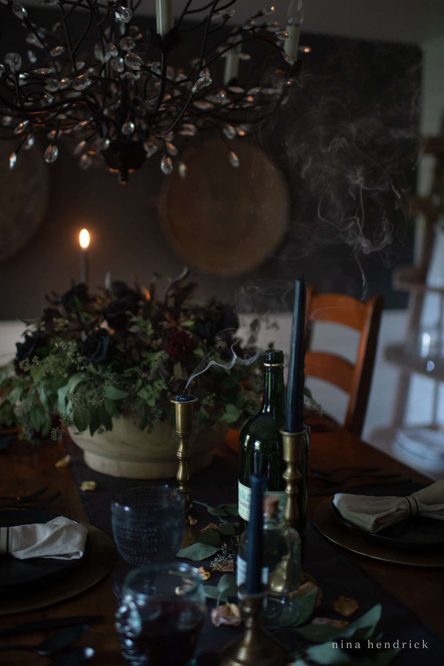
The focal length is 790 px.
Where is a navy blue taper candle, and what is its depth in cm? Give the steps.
Pixel: (297, 360)
Edge pixels: (293, 431), (302, 278)
Size in pixels = √((302 - 293)² + (431 - 278)²) = 153 px
Real size ≈ 20.0 cm
Distance from the camera = focal length · real size / size in pixels = 790 · 20.0 / 153 = 103.3 cm
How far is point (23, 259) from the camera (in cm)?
303.2
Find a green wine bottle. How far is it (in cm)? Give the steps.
Pixel: (263, 438)
Edge pixels: (244, 529), (277, 349)
Size in pixels = √((277 - 244)² + (529 - 349)²) = 183 px
Real size ≈ 27.1 cm
Distance from the camera = focal length · real size / size in pixels = 790 · 27.1 / 183 = 117.0 cm
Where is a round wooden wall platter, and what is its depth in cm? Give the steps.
Pixel: (225, 208)
Edge pixels: (213, 273), (238, 140)
Size in pixels = √((238 - 213)² + (273 - 140)²) = 135 px
Real size ≈ 56.5 cm
Distance from the camera = focal length · real size / size in pixels = 790 · 56.5 / 135 = 330.6 cm
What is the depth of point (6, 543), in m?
1.126
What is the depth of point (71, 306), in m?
1.590
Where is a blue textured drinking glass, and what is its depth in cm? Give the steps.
Pixel: (148, 523)
Edge pixels: (138, 566), (157, 485)
Size in pixels = √((157 - 138)² + (566 - 485)²) = 83 px
Real size ≈ 11.4 cm
Distance from the camera = focal length · real size / size in pixels = 790 · 11.4 / 83 = 108.5 cm
